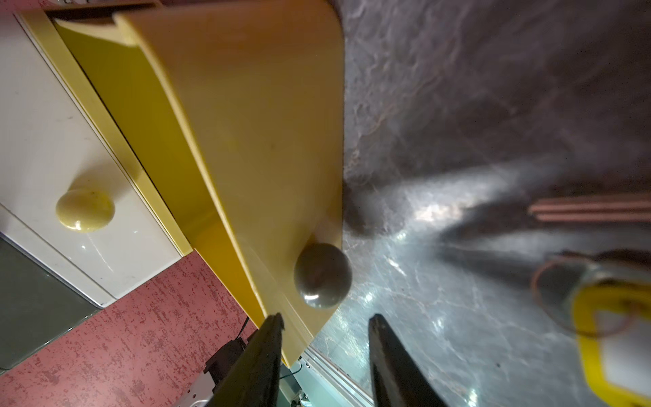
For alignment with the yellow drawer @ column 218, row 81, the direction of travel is left.
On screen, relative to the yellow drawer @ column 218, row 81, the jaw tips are lower.
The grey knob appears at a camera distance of 4 inches.
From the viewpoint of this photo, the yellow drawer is 2 inches away.
